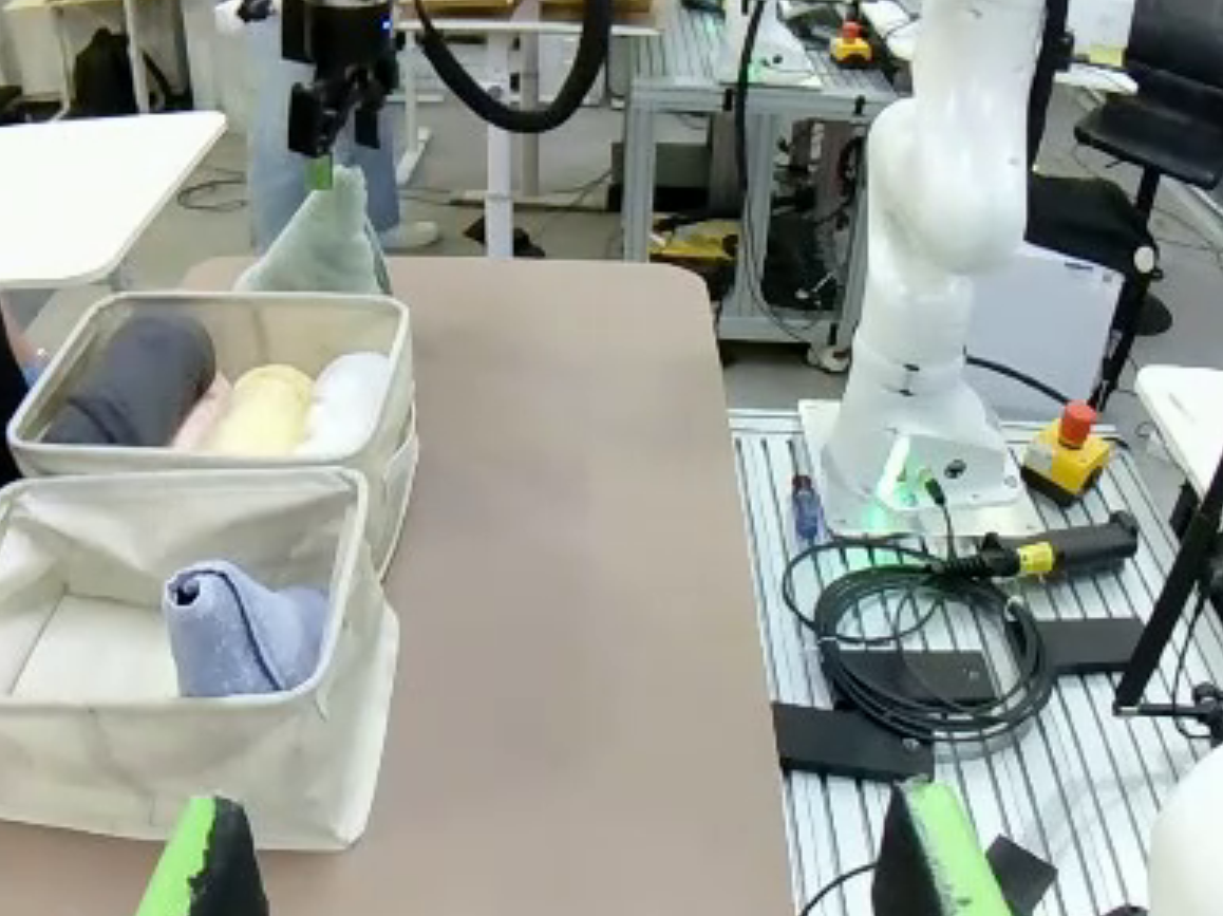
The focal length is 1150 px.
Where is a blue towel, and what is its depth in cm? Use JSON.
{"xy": [245, 638], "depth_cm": 59.5}
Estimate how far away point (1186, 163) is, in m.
2.262
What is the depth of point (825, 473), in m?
1.181
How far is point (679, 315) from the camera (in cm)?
119.1
